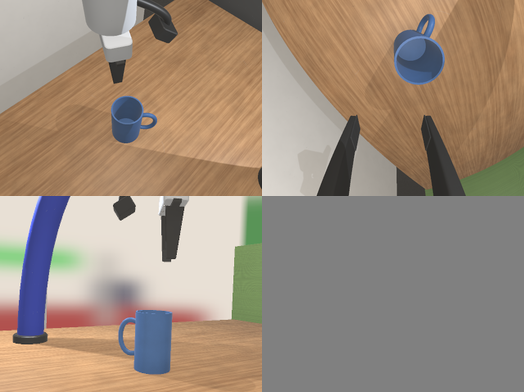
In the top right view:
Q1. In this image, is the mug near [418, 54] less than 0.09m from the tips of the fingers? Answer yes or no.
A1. no

